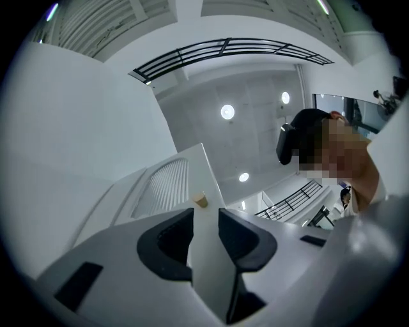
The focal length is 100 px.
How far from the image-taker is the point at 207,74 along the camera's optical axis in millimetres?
2456

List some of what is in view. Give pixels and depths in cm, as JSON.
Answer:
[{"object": "knob", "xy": [200, 200], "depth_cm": 13.8}]

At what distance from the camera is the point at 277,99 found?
3758 mm

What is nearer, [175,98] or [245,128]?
[175,98]

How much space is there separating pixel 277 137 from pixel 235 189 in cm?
406.2

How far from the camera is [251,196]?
6.307 metres

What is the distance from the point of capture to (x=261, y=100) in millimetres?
3839

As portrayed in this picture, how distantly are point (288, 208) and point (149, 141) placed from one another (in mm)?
6167

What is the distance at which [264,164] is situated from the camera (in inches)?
217.50

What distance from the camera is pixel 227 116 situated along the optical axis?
3.260 m

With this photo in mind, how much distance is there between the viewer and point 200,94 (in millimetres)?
3640

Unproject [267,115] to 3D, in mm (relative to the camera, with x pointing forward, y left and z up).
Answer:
(4189, -3163, 2449)

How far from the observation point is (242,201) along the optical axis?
21.144ft

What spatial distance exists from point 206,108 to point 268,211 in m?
6.174

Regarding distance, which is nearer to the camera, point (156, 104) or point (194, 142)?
point (156, 104)

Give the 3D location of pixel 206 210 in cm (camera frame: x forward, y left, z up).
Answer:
(14.1, -0.1, -7.4)

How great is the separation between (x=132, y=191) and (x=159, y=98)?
11.215 feet

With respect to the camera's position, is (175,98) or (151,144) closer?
(151,144)
